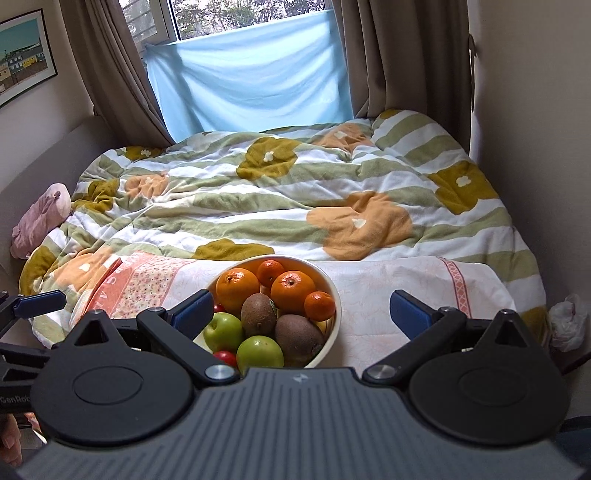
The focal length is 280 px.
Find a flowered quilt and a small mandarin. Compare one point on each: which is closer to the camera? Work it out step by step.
Flowered quilt: pixel (288, 199), depth ≈ 87.0 cm
Small mandarin: pixel (320, 305), depth ≈ 31.1 cm
Depths: 31.1 < 87.0
Closer: small mandarin
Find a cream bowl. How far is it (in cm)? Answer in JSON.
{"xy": [332, 292], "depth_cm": 34.3}
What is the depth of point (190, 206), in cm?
93.1
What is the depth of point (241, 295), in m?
0.348
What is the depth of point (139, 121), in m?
1.396
